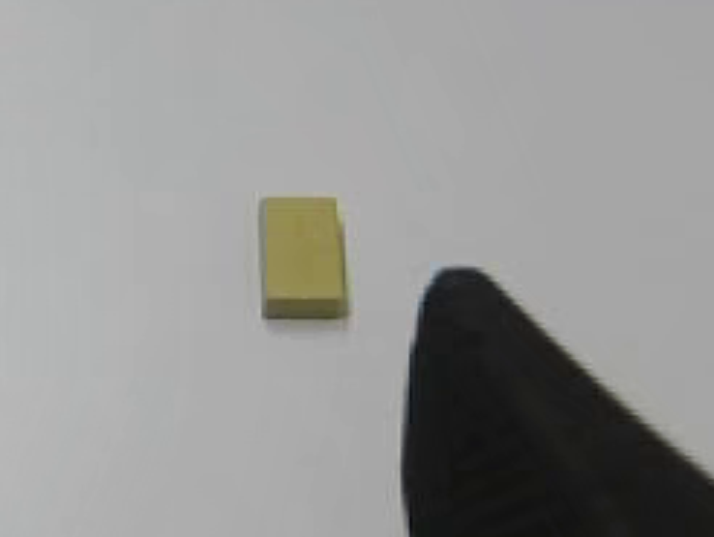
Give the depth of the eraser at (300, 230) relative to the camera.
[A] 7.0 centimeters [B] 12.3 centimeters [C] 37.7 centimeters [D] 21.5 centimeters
C
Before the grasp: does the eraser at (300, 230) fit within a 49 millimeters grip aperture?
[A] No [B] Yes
B
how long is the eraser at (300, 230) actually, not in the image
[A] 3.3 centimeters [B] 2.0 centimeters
A
